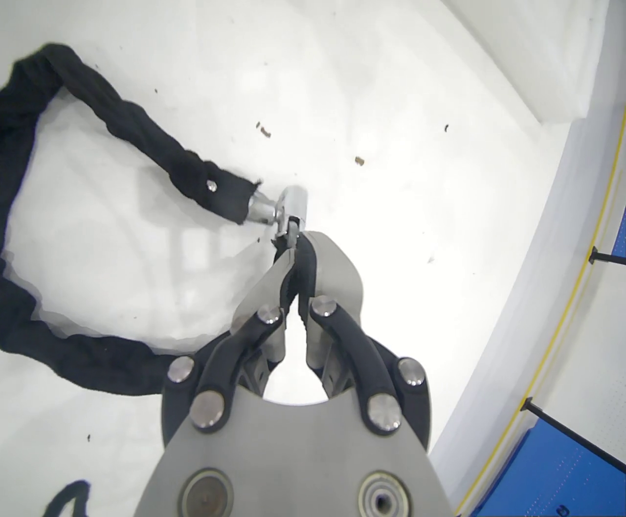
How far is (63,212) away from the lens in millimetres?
135

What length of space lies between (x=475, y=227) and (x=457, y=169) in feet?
0.25

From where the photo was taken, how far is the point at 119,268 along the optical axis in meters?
0.15

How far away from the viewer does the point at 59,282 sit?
0.465ft

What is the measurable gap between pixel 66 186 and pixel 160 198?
50 mm

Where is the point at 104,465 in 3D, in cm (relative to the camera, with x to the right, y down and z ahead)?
(-15.5, 17.1, 17.3)

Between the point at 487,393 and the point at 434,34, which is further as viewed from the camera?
the point at 487,393

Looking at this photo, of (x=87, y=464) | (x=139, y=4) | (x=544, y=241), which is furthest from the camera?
(x=544, y=241)

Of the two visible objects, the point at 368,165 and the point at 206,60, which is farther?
the point at 368,165

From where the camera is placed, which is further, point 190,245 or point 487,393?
point 487,393

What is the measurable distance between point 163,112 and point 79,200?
7.3 cm

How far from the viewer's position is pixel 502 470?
1.96 meters

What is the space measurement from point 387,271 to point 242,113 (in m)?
0.18

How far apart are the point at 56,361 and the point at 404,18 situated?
350 millimetres

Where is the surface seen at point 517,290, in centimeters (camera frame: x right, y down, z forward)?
(140.9, 24.5, 141.3)

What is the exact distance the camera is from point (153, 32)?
5.12 inches

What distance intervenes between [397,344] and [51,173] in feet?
1.06

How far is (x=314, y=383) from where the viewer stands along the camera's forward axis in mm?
230

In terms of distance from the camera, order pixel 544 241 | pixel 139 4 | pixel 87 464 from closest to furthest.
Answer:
pixel 139 4 < pixel 87 464 < pixel 544 241

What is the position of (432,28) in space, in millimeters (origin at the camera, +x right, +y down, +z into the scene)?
(117, -195, 185)

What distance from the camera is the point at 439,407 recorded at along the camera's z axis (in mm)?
322

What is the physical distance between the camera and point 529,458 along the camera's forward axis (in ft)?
5.81

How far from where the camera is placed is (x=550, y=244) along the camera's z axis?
1.45 m
